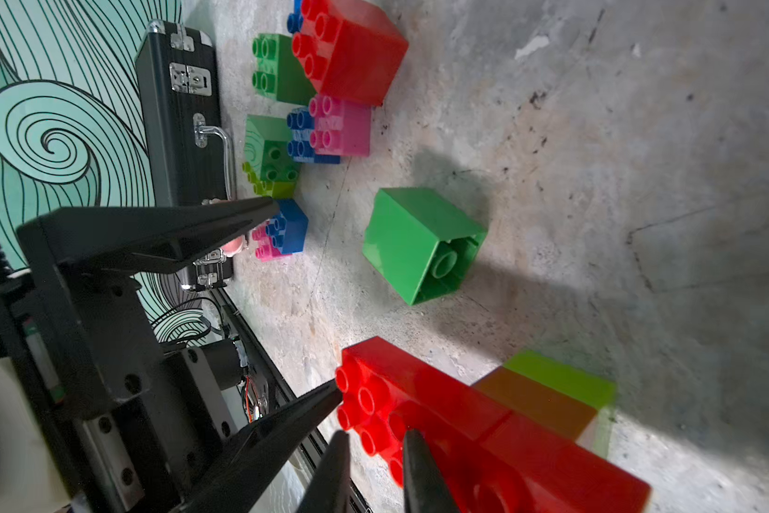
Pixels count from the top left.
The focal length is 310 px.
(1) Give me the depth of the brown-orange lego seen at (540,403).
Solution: That's 97mm.
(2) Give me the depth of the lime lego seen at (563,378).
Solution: That's 108mm.
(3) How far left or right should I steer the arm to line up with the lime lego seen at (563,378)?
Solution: Best guess: 66mm right.
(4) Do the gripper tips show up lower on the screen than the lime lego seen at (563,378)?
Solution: Yes.
